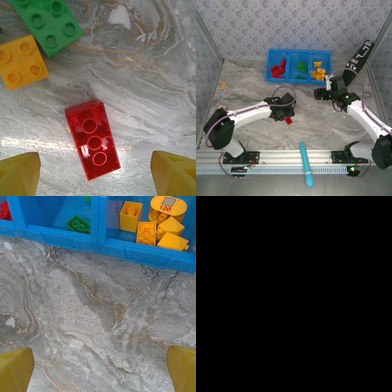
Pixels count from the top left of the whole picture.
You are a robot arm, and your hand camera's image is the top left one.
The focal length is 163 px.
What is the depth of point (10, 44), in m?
0.112
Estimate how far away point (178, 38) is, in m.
0.158
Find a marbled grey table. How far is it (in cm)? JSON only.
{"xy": [157, 82], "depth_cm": 16.2}
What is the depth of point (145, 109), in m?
0.165
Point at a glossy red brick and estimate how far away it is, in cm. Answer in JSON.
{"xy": [92, 140], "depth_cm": 14.0}
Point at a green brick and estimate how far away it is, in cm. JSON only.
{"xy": [51, 24], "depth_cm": 11.4}
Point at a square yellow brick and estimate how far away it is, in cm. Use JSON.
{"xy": [18, 61], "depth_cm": 11.4}
